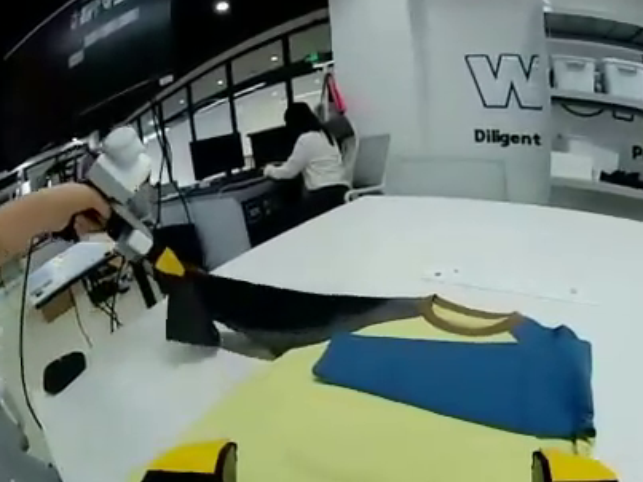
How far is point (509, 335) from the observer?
0.34 meters

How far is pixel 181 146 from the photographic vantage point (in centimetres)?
501.6

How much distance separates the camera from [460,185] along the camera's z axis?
1.13 m

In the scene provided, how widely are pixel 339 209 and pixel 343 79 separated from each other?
77.08 inches

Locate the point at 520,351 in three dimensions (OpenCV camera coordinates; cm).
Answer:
(21.9, 11.8, 30.8)

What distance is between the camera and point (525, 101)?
2.07 meters

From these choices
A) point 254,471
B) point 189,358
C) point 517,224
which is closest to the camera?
point 254,471

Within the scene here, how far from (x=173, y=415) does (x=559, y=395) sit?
41.0 cm

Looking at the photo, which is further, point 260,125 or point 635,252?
point 260,125

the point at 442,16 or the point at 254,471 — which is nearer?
the point at 254,471

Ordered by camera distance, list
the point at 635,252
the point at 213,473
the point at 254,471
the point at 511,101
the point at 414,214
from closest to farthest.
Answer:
the point at 213,473 → the point at 254,471 → the point at 635,252 → the point at 414,214 → the point at 511,101

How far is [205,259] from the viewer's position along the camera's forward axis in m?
2.61

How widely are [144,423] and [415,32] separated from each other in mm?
2849

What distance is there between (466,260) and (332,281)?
248 mm

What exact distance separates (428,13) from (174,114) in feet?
13.72

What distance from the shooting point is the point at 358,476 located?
21.7cm

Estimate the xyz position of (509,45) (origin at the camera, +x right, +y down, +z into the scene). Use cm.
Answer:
(133.2, -159.7, 198.8)

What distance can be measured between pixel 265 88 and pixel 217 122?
0.97 m

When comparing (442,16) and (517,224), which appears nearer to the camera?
(517,224)

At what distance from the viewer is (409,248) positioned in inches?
26.54

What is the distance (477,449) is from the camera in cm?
21.3

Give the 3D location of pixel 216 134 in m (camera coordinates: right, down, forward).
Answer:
(-1.538, -1.552, 4.533)

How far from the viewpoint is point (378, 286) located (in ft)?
1.75
